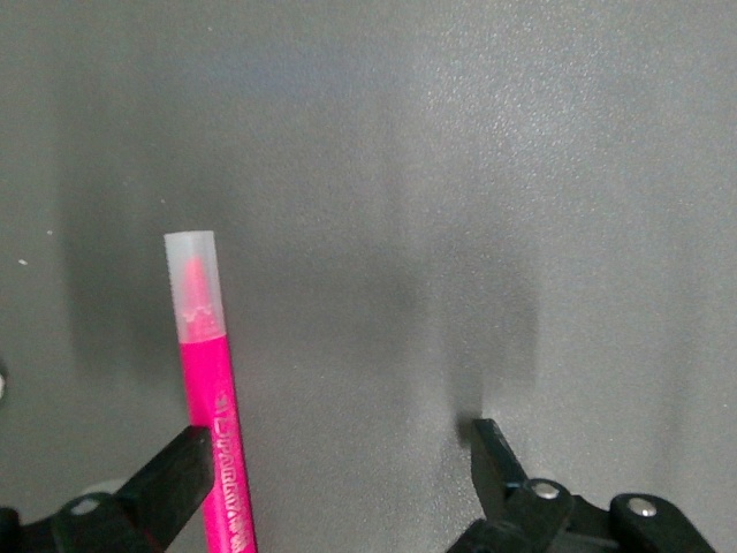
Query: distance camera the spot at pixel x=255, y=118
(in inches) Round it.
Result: 6 in
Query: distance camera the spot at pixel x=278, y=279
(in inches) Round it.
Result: 6 in
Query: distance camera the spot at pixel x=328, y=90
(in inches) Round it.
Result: 6 in
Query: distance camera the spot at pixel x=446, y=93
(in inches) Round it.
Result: 6 in
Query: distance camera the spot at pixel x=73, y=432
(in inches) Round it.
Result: 6 in
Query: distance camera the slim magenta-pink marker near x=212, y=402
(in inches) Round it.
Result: 6 in
